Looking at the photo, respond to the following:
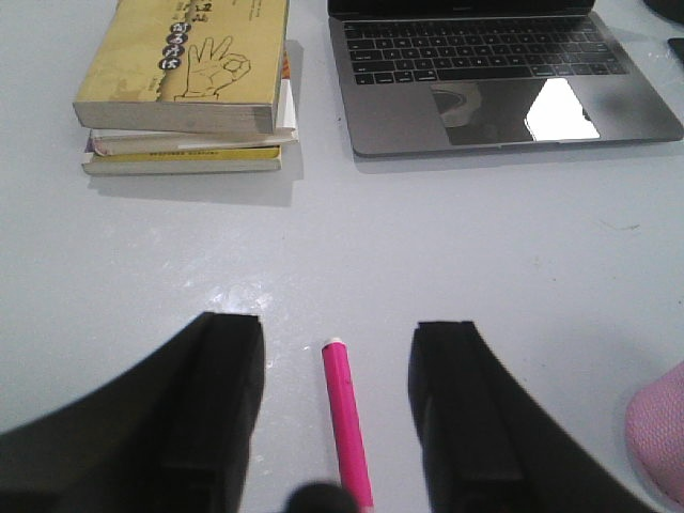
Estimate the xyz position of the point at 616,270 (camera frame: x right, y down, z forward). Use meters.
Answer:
(0.200, 0.028, 0.386)

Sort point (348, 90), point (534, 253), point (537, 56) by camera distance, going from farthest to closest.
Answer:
point (537, 56), point (348, 90), point (534, 253)

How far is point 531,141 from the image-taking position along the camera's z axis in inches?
17.90

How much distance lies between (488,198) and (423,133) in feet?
0.269

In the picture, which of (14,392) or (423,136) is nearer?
(14,392)

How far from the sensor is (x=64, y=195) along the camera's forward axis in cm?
40.7

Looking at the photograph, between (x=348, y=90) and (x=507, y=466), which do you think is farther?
(x=348, y=90)

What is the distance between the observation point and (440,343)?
105mm

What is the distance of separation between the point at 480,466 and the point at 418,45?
1.695ft

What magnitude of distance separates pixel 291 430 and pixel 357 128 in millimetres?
257

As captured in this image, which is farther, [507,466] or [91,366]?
[91,366]

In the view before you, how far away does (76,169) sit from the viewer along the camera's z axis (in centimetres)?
42.4

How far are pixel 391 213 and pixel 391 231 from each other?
1.8cm

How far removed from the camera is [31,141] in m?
0.441

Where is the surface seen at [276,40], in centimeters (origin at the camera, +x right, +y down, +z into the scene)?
(-5.4, -15.7, 42.8)

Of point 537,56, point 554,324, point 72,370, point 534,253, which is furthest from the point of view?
point 537,56

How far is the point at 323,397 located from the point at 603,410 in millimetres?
171

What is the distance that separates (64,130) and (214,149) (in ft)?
0.455

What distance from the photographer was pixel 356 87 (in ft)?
1.610

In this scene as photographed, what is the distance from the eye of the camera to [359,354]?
0.337 meters

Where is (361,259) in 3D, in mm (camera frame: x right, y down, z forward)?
(14, 19, 383)

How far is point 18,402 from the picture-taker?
30.9cm

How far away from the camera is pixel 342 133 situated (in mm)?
466
